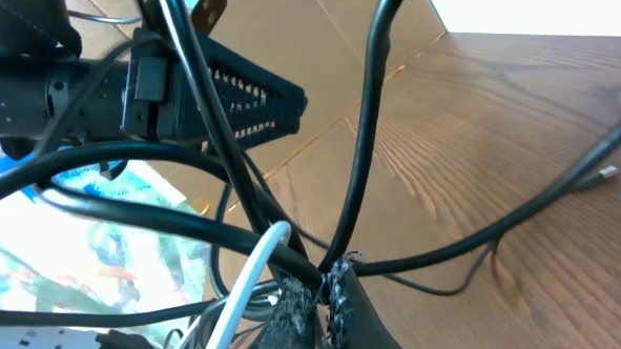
[request] what depth is the point at (43, 239) at
I need it in cm.
[reply] 91.2 cm
[request] Is it the point at (581, 191) or the point at (197, 136) that's closer to the camera?
[reply] the point at (197, 136)
[request] Is the camera more than 30 cm away from the point at (32, 39)?
[reply] no
[request] Between the point at (399, 97) and the point at (16, 39), what's the distance, in cm?
[reply] 68.2 cm
[request] what is distance of the point at (346, 138) to the camera
I need it in cm.
[reply] 78.6 cm
[request] Estimate the real-world distance between the point at (346, 138) and the point at (581, 191). I need it in cm.
[reply] 50.1 cm
[request] Tell me how far into the scene the point at (16, 39) sits, measured from the camera. I need it in cm.
[reply] 19.2 cm
[request] Along the viewing direction, how far away is the point at (399, 97), in cm?
[reply] 75.9 cm
